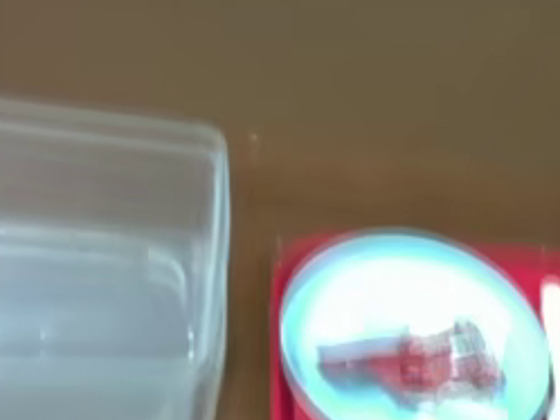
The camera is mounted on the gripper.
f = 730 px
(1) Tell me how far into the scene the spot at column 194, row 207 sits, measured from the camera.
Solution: About 50.9 centimeters
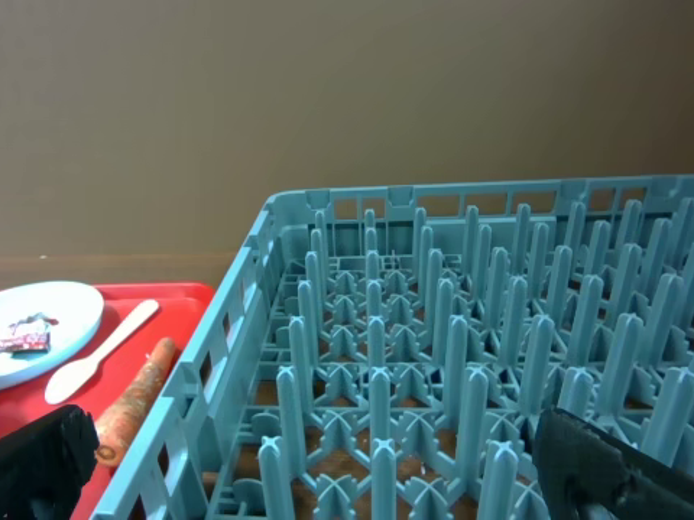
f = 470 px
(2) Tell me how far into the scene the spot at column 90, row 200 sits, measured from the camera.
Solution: About 62.2 centimeters
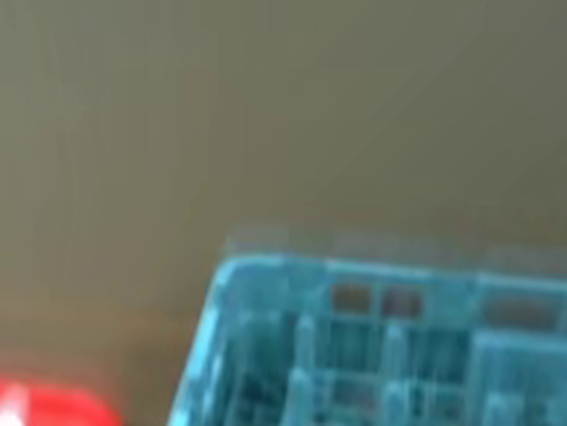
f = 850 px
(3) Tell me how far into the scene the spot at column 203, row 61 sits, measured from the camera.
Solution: About 59.3 centimeters
